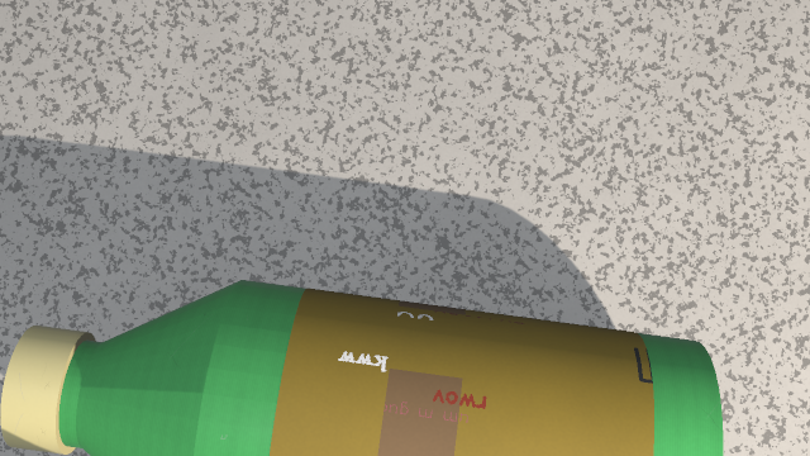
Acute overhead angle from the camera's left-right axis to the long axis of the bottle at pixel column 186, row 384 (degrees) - 8°
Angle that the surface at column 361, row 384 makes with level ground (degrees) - 23°
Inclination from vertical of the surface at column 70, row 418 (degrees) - 66°
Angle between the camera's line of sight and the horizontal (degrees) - 83°
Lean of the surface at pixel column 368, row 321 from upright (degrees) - 36°
